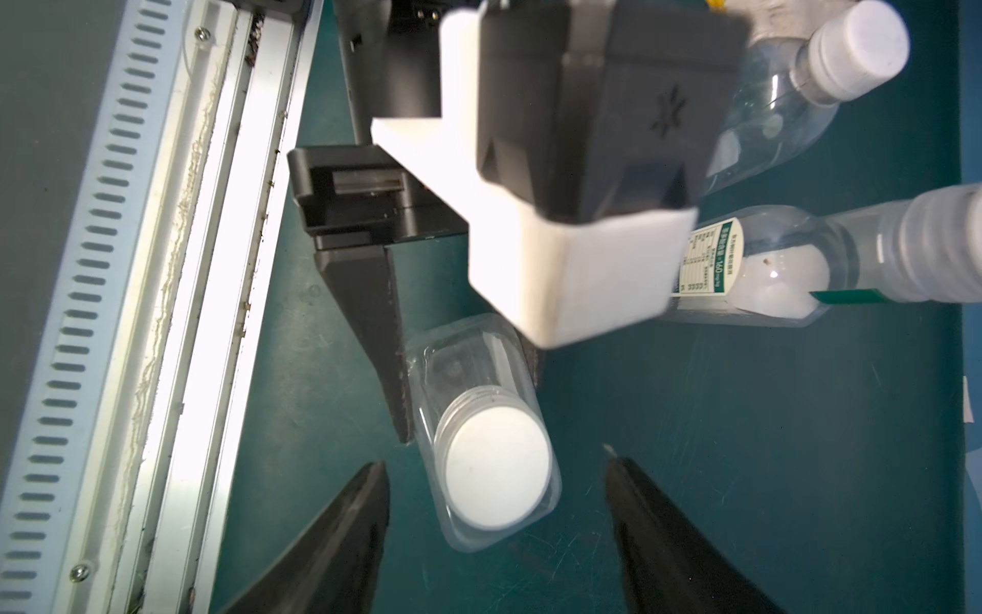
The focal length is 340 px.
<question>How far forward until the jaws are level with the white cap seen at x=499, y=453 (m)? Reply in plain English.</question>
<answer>Only counting the approach direction, the white cap seen at x=499, y=453 is forward of the fingertip plane by 0.016 metres.</answer>
